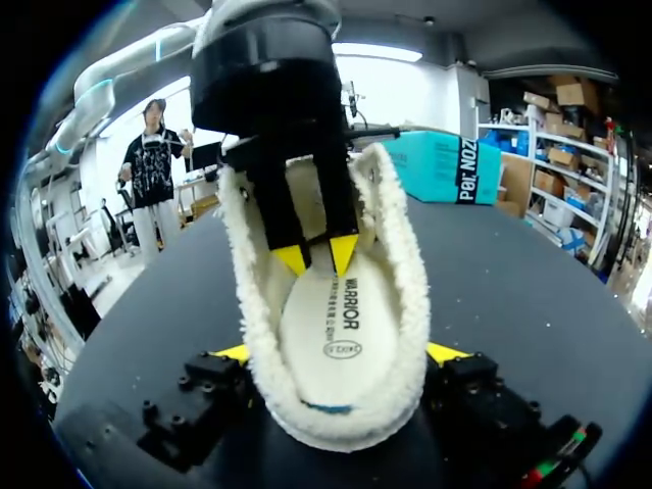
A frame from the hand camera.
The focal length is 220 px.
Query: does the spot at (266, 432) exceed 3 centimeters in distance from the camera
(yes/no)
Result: yes
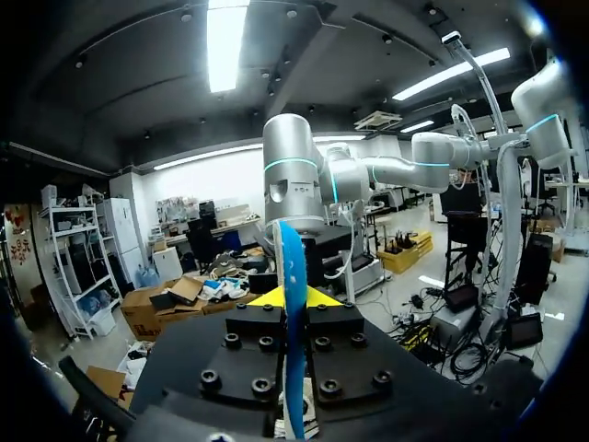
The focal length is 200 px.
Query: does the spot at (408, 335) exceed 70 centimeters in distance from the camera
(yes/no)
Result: yes
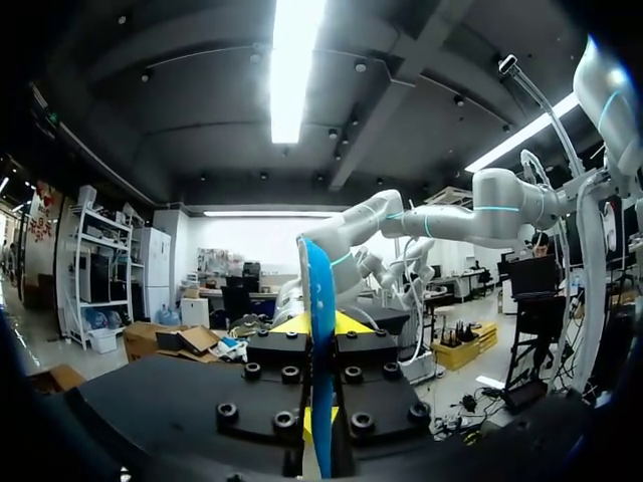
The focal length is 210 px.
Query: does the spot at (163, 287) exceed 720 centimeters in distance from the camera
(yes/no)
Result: no
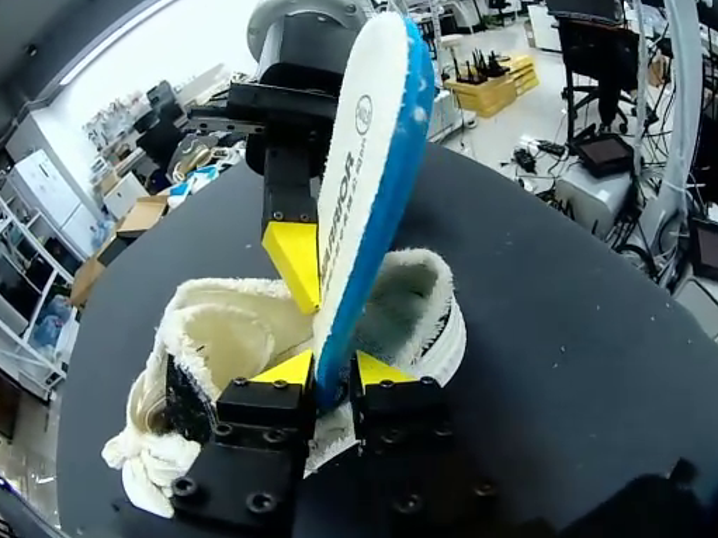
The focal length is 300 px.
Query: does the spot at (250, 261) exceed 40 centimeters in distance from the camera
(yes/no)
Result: no
